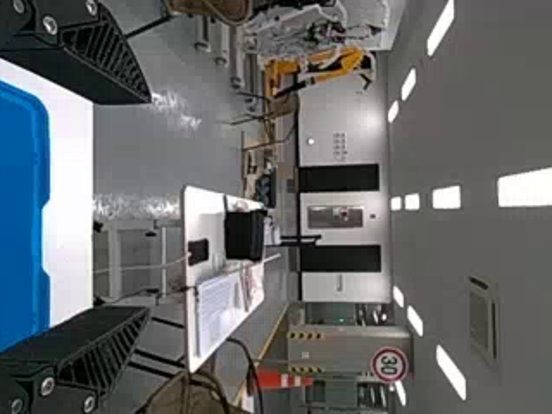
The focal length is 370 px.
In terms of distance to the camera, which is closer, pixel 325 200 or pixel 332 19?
pixel 332 19

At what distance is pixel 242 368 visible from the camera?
4.609 meters

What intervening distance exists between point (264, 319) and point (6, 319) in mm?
5997

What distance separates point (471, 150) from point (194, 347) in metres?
3.931

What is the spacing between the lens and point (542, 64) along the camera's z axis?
2.699 m

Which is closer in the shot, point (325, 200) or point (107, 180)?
point (107, 180)

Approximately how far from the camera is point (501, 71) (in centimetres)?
335.0

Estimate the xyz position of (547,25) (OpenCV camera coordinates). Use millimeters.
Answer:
(1967, -1322, 2624)

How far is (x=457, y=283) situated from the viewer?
4.622 meters

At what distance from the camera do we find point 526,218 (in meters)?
2.975

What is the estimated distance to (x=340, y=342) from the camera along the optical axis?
7457 millimetres

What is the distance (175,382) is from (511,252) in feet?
9.919

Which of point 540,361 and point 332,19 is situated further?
point 332,19

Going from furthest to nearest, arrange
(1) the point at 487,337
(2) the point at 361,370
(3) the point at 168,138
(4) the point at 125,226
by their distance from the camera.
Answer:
(2) the point at 361,370 > (1) the point at 487,337 > (3) the point at 168,138 > (4) the point at 125,226

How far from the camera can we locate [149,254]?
2.266m

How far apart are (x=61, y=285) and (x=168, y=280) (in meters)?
1.829

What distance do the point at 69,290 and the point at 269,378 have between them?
4.586 m

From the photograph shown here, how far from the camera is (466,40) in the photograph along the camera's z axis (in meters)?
4.151

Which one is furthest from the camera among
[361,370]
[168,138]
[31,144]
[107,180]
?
[361,370]

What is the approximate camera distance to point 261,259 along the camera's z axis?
5.141ft

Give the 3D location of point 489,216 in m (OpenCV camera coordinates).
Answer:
(2.141, 0.094, 3.685)

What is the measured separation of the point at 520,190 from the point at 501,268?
2.735 ft

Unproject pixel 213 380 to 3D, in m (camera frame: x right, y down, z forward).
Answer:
(-0.299, 0.826, 1.782)
